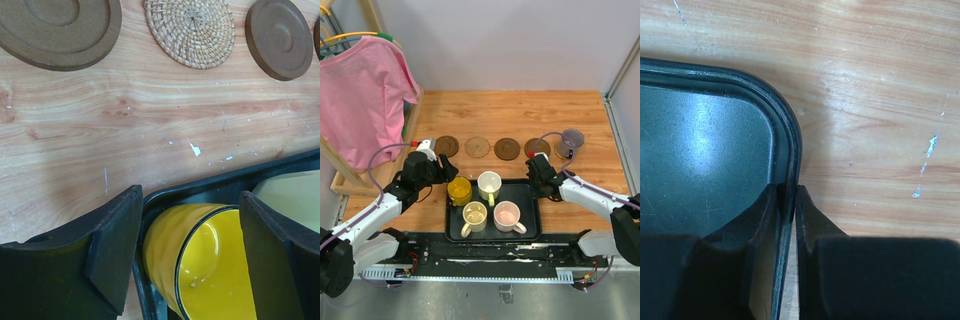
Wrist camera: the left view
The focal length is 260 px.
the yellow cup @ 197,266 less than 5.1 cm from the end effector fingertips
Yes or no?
No.
